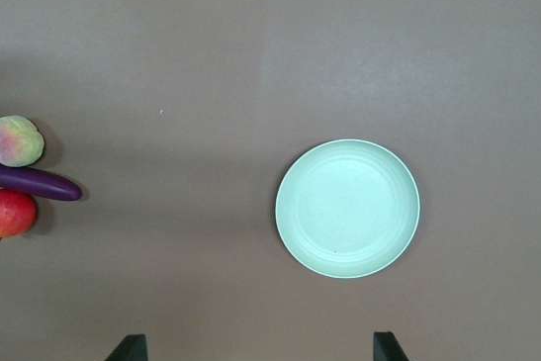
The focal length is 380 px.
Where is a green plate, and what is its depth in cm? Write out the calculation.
Location: (348, 199)
Edges: (276, 208), (418, 208)
Size in the image = 418 − 276 = 142 px
Actual size ≈ 22.6 cm
Distance from the camera = focal length × actual size / size in the image = 380 × 22.6 / 142 = 60.5 cm
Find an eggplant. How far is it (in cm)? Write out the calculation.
Location: (32, 181)
Edges: (21, 191), (27, 167)
Size in the image = √((27 − 21)² + (191 − 167)²) = 25 px
Actual size ≈ 3.9 cm
Distance from the camera = focal length × actual size / size in the image = 380 × 3.9 / 25 = 59.3 cm
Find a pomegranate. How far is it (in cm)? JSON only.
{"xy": [5, 213], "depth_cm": 58.8}
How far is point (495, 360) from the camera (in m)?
0.677
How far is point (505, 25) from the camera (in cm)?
55.5
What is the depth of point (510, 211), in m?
0.616
